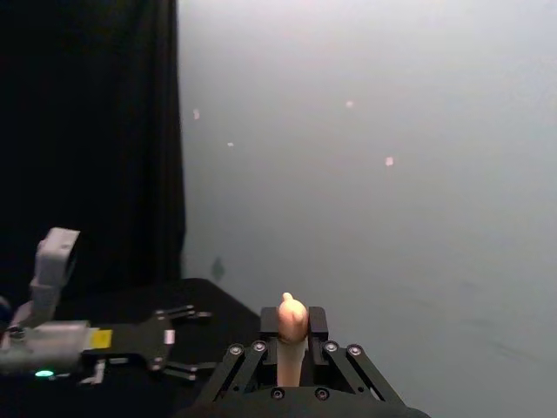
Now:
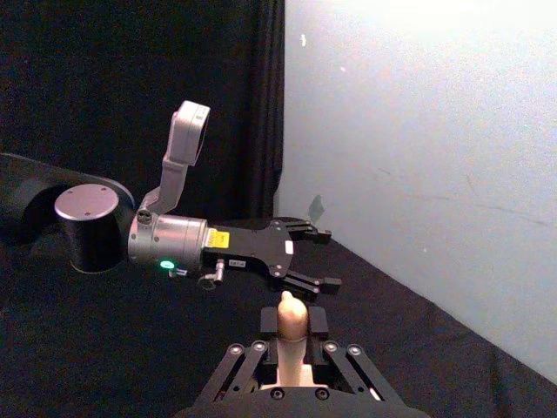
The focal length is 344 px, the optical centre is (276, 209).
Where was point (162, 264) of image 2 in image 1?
[39, 374]
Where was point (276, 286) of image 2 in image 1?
[157, 377]
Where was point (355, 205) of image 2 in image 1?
[250, 267]
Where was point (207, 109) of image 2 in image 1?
[75, 233]
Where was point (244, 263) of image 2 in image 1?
[125, 359]
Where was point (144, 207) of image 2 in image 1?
[15, 324]
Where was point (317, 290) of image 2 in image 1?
[193, 377]
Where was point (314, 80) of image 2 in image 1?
[208, 151]
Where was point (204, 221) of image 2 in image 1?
[86, 322]
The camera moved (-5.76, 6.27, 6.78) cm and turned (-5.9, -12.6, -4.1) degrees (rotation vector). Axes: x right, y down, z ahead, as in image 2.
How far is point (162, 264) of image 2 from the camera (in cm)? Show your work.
Match in image 1: (39, 374)
Lens distortion: small
With the camera's turn undone = (39, 374) rotated by (5.9, 12.6, 4.1) degrees = (136, 305)
Shift in y = 305 - 264 = 41 px
Pixels from centre = 305 - 209 = 96 px
Depth = (focal length * move down - pixels from centre * move ahead) / shift = (344 * 6.27 - 96 * 6.78) / 41 = (2156.88 - 650.88) / 41 = 1506 / 41 = 36.7 cm
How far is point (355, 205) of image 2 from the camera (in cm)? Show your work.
Match in image 1: (250, 267)
Lens distortion: small
With the camera's turn undone = (250, 267) rotated by (5.9, 12.6, 4.1) degrees = (323, 232)
Shift in x = 323 - 355 = -32 px
Pixels from centre = 323 - 276 = 47 px
Depth = (focal length * move right - pixels from centre * move ahead) / shift = (344 * (-5.76) - 47 * 6.78) / (-32) = (-1981.44 - 318.66) / (-32) = -2300.1 / (-32) = 71.9 cm
